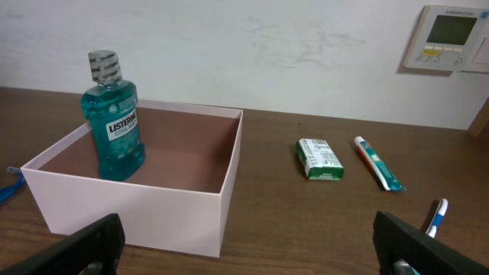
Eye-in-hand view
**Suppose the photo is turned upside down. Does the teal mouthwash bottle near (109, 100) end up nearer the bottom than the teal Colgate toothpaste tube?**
yes

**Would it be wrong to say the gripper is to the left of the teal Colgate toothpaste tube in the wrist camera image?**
no

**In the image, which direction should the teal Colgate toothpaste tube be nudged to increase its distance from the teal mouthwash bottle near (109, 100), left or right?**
right

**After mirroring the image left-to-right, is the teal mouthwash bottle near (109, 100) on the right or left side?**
right

